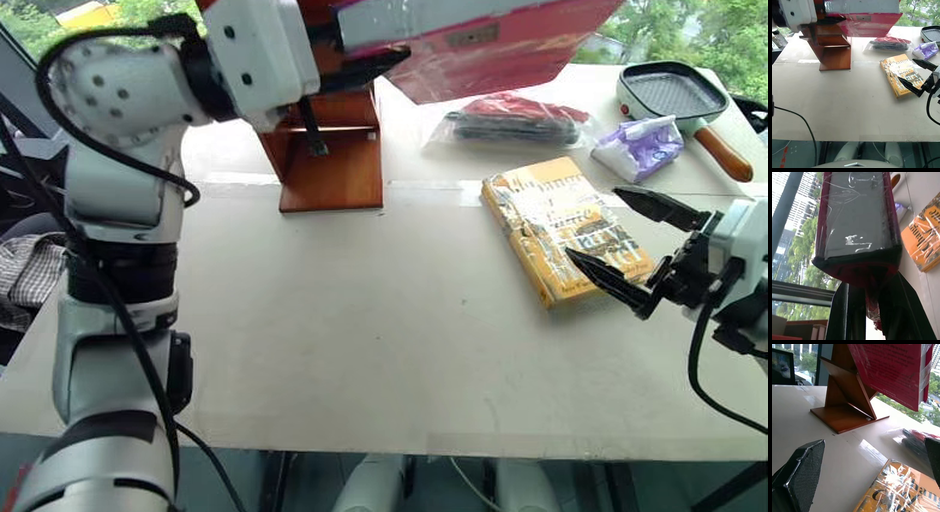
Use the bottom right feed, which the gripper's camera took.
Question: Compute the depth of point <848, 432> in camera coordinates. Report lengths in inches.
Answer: 16.8

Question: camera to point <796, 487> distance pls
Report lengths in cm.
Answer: 6.3

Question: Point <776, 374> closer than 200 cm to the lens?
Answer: yes

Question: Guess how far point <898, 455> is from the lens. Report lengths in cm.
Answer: 37.9

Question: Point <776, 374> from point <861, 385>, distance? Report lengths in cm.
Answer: 75.1

